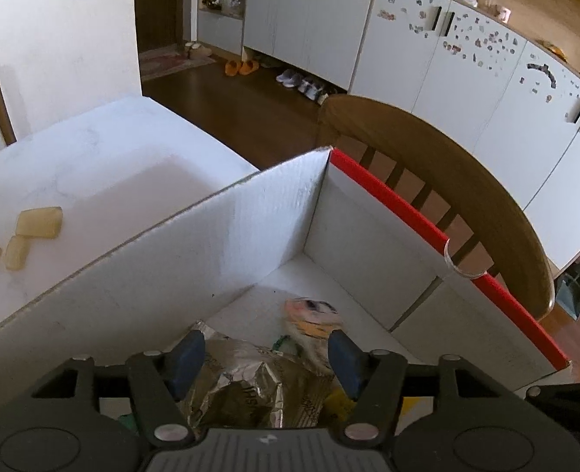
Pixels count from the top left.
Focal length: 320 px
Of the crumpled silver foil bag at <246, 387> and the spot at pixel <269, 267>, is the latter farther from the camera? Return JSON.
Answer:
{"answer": true}
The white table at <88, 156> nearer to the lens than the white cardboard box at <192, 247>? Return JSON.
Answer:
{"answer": false}
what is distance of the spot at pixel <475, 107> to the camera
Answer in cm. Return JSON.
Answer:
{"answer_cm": 135.8}
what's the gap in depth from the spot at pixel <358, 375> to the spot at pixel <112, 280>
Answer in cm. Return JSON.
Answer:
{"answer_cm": 4.1}
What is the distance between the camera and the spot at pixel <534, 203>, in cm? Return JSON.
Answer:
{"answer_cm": 135.8}
